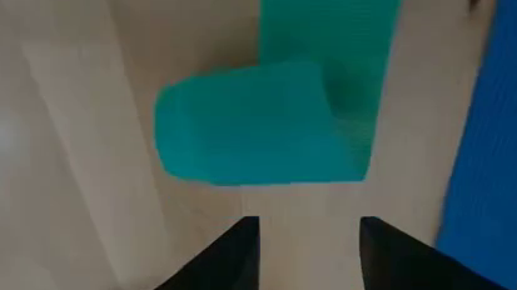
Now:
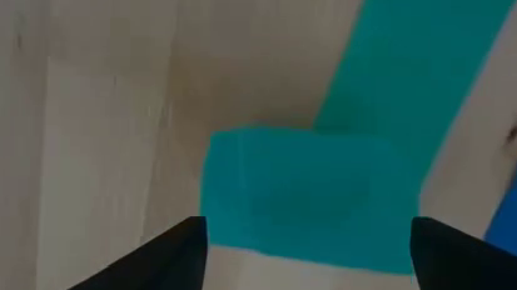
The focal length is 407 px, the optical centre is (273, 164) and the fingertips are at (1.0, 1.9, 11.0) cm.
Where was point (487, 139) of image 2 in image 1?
[448, 11]
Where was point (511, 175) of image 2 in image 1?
[483, 44]
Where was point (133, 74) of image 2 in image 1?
[89, 41]
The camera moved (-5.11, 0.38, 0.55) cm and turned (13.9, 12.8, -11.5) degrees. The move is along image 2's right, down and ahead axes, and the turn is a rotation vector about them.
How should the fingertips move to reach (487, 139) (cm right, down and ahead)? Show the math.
Match in image 1: (448, 11)
Lens distortion: small
With the camera's turn undone = (448, 11) rotated by (-13.9, -12.8, 11.5) degrees = (357, 147)
Disparity in x = 357 - 487 = -130 px
Pixels from centre = 357 - 273 = 84 px
Depth = (focal length * move right - pixels from centre * move ahead) / disparity = (407 * (-5.11) - 84 * 0.55) / (-130) = (-2079.77 - 46.2) / (-130) = -2125.97 / (-130) = 16.4 cm
Right of the camera = (x - centre x) * depth / focal length = (487 - 273) * 16.4 / 407 = 8.6 cm
Down from the camera = (y - centre y) * depth / focal length = (139 - 164) * 16.4 / 407 = -1.0 cm
From the fingertips = (right, down, depth) - fingertips = (8.6, -1.0, 16.4) - (1.0, 1.9, 11.0) = (7.6, -2.9, 5.4) cm
Would the fingertips close on that exact spot? no
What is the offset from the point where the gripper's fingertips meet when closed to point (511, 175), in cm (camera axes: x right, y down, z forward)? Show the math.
Match in image 1: (483, 44)
Lens distortion: small
With the camera's turn undone = (483, 44) rotated by (-13.9, -12.8, 11.5) degrees = (382, 182)
Disparity in x = 382 - 511 = -129 px
Pixels from centre = 382 - 273 = 109 px
Depth = (focal length * move right - pixels from centre * move ahead) / disparity = (407 * (-5.11) - 109 * 0.55) / (-129) = (-2079.77 - 59.95) / (-129) = -2139.72 / (-129) = 16.6 cm
Right of the camera = (x - centre x) * depth / focal length = (511 - 273) * 16.6 / 407 = 9.7 cm
Down from the camera = (y - centre y) * depth / focal length = (175 - 164) * 16.6 / 407 = 0.4 cm
From the fingertips = (right, down, depth) - fingertips = (9.7, 0.4, 16.6) - (1.0, 1.9, 11.0) = (8.7, -1.5, 5.6) cm
Would the fingertips close on that exact spot? no
